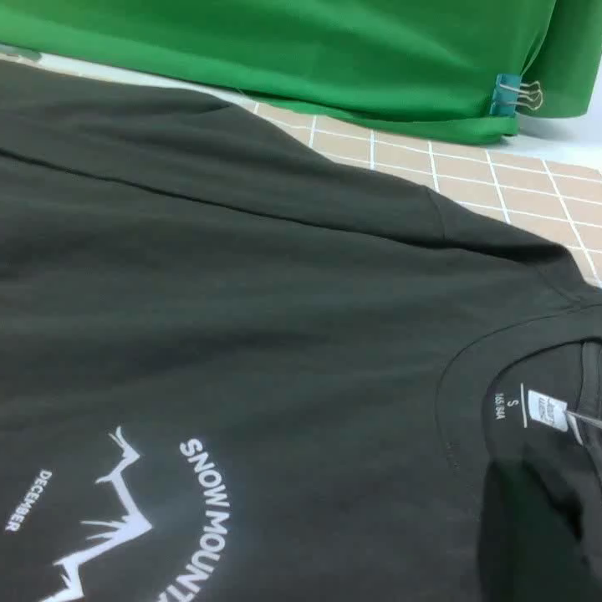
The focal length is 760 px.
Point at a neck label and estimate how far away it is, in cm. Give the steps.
Pixel: (548, 409)
Edge pixels: (527, 403), (567, 417)
Size in the image = √((567 − 527)² + (417 − 403)²) = 42 px
Actual size ≈ 2.0 cm
Depth = focal length × actual size ÷ size in the image = 760 × 2.0 ÷ 42 = 36.2 cm
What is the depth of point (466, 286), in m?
0.45
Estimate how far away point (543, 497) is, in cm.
9.6
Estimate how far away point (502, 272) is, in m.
0.47
